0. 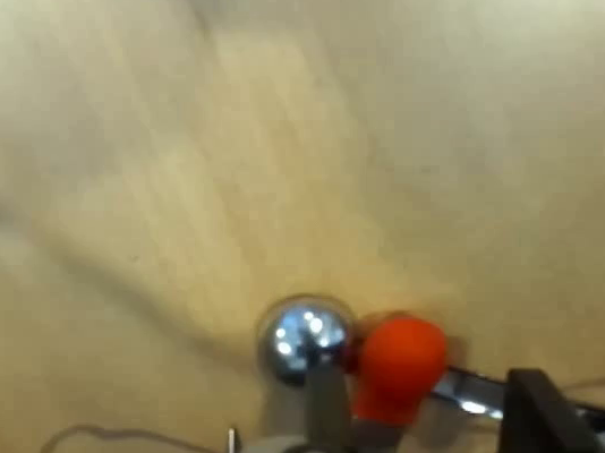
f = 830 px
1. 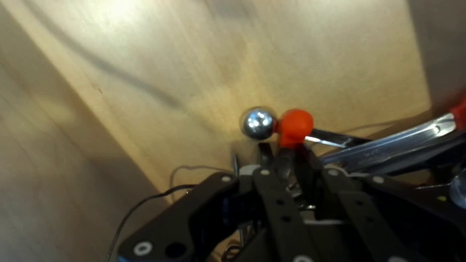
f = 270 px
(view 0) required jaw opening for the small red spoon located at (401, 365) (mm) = 17
